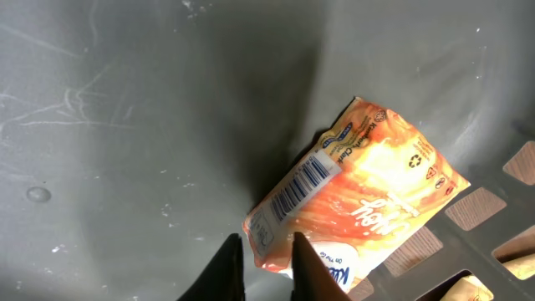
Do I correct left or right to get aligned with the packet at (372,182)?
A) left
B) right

B

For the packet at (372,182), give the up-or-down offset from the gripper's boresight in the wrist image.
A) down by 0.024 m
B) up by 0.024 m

B

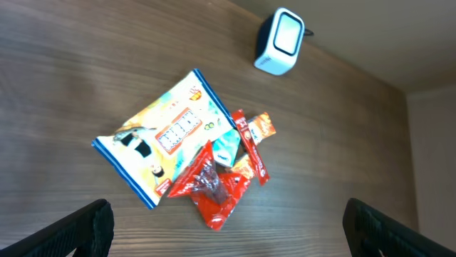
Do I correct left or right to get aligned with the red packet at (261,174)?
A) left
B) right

B

